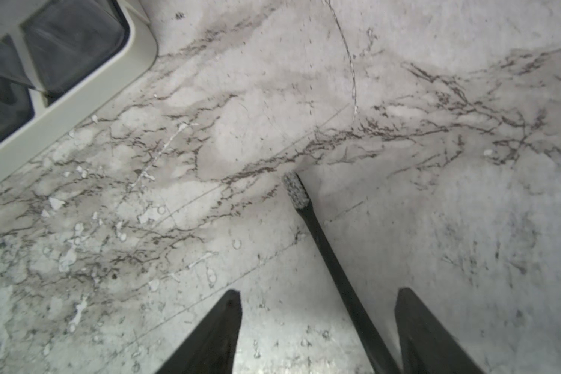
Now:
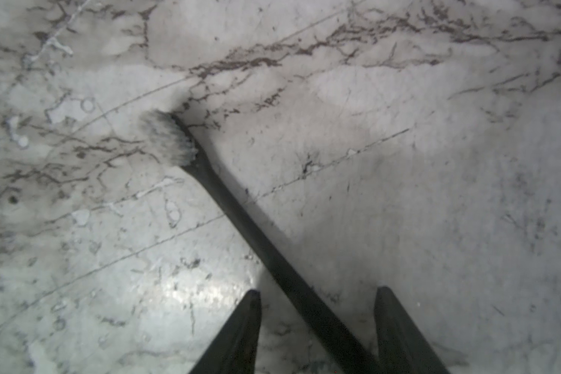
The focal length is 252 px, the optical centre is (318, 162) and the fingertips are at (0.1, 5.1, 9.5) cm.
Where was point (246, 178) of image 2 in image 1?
[257, 247]
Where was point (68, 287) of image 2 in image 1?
[143, 337]
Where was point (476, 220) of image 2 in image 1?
[422, 263]
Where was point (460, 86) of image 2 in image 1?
[393, 169]
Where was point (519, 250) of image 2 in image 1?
[461, 284]
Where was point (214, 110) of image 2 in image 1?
[236, 203]
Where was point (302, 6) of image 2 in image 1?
[286, 133]
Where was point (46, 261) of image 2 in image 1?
[131, 318]
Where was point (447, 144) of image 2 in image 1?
[391, 209]
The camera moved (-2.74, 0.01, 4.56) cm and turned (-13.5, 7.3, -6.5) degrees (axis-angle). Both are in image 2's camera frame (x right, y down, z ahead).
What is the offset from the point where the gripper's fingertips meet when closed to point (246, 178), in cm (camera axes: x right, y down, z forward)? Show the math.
Same point in image 1: (257, 247)
Lens distortion: small
With the camera's turn undone = (257, 247) rotated by (13.5, -7.3, 6.5) degrees = (219, 178)
Shift in x = 219 - 246 = -27 px
Pixels from centre = 219 - 318 = -99 px
Depth = (focal length × move right - pixels from centre × move ahead) / shift = (252 × (-2.74) - (-99) × 4.56) / (-27) = (-690.48 - (-451.44)) / (-27) = -239.04 / (-27) = 8.9 cm
Right of the camera = (x - centre x) × depth / focal length = (246 - 318) × 8.9 / 252 = -2.5 cm
Down from the camera = (y - centre y) × depth / focal length = (178 - 162) × 8.9 / 252 = 0.6 cm
From the fingertips = (right, down, depth) - fingertips = (-2.5, 0.6, 8.9) - (0.1, 5.1, 9.5) = (-2.6, -4.5, -0.6) cm
Would the fingertips close on that exact spot? no
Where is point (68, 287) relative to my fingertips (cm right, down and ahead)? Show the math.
Same point in image 1: (143, 337)
Lens distortion: small, but non-square pixels can throw off triangulation
Depth ≈ 9.8 cm
Right of the camera ≈ -9.7 cm
Down from the camera ≈ 4.5 cm
From the fingertips = (right, down, depth) - fingertips = (-9.7, 4.5, 9.8) - (0.1, 5.1, 9.5) = (-9.8, -0.6, 0.3) cm
Would the fingertips close on that exact spot? no
